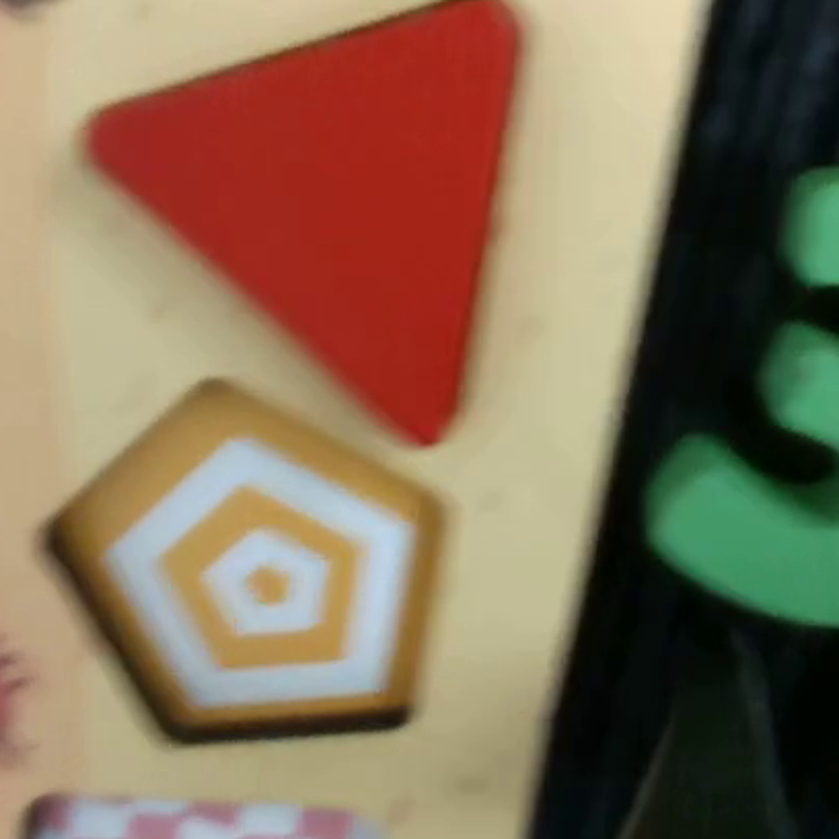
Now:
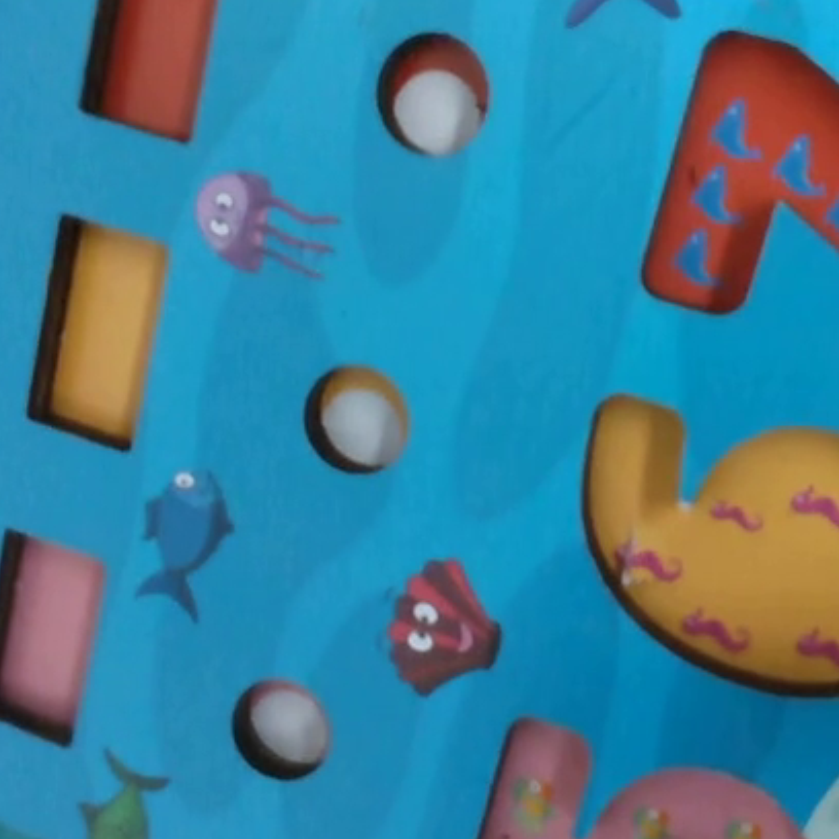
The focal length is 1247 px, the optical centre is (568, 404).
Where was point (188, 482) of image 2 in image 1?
out of view
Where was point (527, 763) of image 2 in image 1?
out of view
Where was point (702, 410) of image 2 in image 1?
out of view
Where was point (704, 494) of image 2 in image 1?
out of view
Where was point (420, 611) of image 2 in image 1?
out of view
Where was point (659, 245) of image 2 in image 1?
out of view
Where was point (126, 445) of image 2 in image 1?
out of view
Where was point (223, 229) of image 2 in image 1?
out of view
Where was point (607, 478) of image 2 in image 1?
out of view
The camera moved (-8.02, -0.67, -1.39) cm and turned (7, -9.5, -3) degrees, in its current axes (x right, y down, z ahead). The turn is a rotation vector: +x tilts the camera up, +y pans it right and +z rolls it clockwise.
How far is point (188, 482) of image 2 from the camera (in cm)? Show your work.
In image 1: out of view, so can't triangulate
Depth by eye ≈ 14.2 cm
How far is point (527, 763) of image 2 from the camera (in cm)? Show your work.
In image 1: out of view, so can't triangulate
Depth by eye ≈ 13.8 cm
